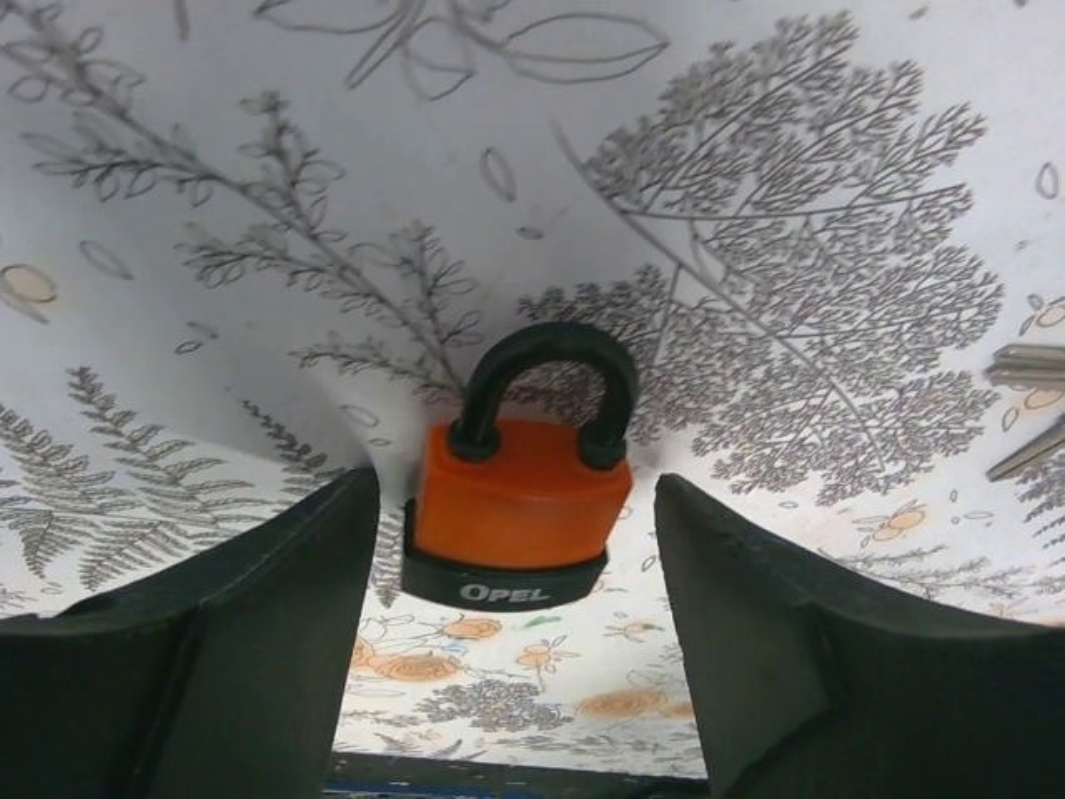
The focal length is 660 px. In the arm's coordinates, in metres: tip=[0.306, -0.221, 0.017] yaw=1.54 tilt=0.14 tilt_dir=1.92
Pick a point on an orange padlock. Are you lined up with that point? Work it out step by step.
Orange padlock: at (520, 500)
Going straight down, the gripper lands at: (513, 484)
Error right in the picture ≈ -0.001 m
Error up in the picture ≈ 0.019 m, ignoring height (the point only appears below the landing spot because of the viewpoint)
Picture right, in the arm's axes = (cos(yaw), sin(yaw)) = (cos(1.54), sin(1.54)) = (0.031, 1.000)
Picture up, in the arm's axes = (-sin(yaw), cos(yaw)) = (-1.000, 0.031)
Move = error right * picture right + error up * picture up = -0.001 * (0.031, 1.000) + 0.019 * (-1.000, 0.031) = (-0.019, 0.000) m
Target = tip + move = (0.306, -0.221) + (-0.019, 0.000) = (0.287, -0.221) m
Distance to move = sqrt((-0.019)^2 + 0.000^2) = 0.019 m
Lined up (within 0.02 m)? 0.019 < 0.02, so yes
